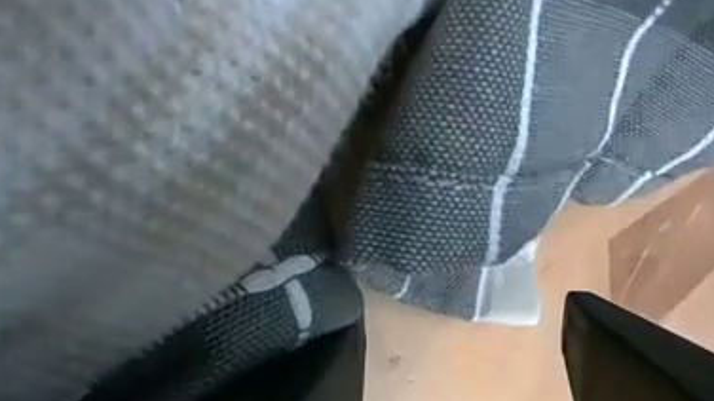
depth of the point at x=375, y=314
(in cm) I'd say 11.4 cm.
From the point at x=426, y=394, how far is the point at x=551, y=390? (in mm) Roughly 52 mm.
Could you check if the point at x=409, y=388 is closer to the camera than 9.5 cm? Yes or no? no
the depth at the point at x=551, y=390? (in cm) 16.3 cm from the camera.
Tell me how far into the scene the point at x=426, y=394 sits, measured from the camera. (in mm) It's roughly 129 mm from the lens.
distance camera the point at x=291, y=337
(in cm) The camera is 7.8 cm from the point at x=291, y=337.
